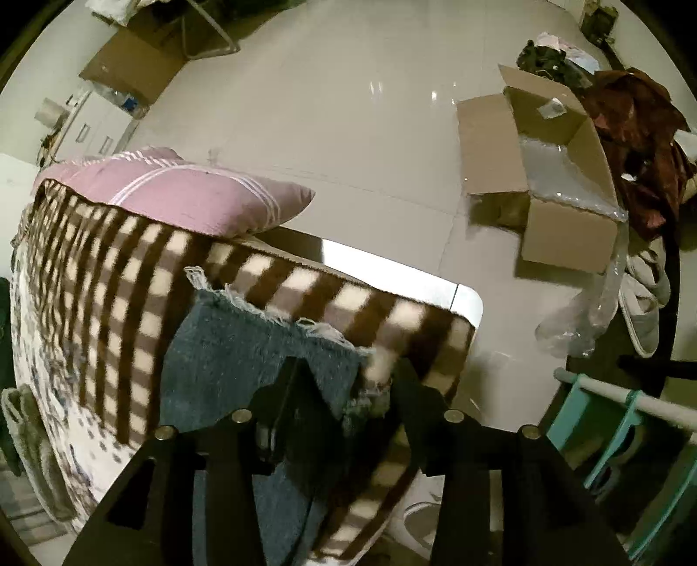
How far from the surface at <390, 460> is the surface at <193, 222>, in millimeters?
~233 millimeters
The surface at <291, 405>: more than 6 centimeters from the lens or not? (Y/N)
Y
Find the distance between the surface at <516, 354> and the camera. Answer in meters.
~0.600 meters
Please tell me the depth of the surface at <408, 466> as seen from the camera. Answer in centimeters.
~15.2 centimeters
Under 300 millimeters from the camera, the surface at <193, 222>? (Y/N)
Y
